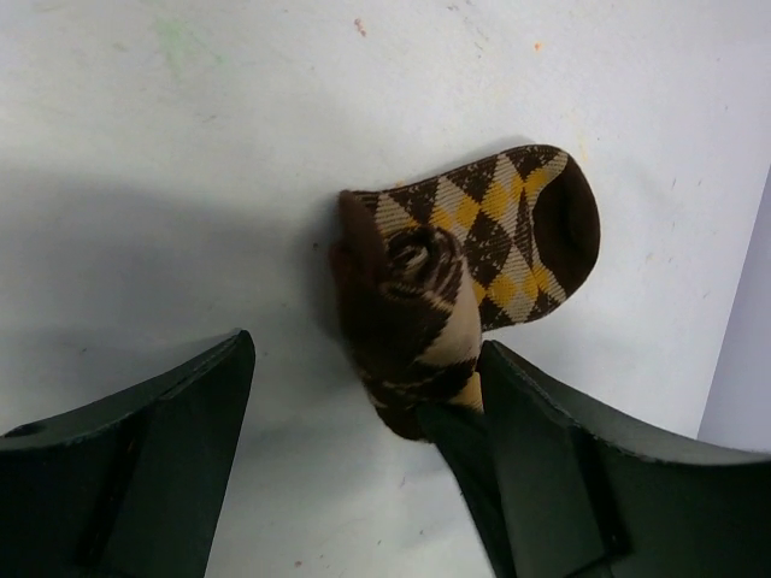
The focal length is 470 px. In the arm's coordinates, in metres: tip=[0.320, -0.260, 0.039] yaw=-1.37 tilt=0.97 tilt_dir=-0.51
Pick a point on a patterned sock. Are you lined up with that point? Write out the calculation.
Patterned sock: pixel (410, 295)
Where the gripper would land, going straight down: (349, 342)
Error right in the image ≈ 0.007 m
Error up in the image ≈ 0.018 m
Image right, in the arm's axes = (cos(yaw), sin(yaw)) = (cos(-1.37), sin(-1.37)) = (0.199, -0.980)
Image up, in the arm's axes = (-sin(yaw), cos(yaw)) = (0.980, 0.199)
Move = error right × image right + error up × image up = 0.007 × (0.199, -0.980) + 0.018 × (0.980, 0.199) = (0.019, -0.003) m
Goal = tip + move = (0.320, -0.260) + (0.019, -0.003) = (0.339, -0.263) m
Length of the move = √(0.019² + (-0.003)²) = 0.019 m
Lined up (within 0.02 m)? 0.019 < 0.02, so yes
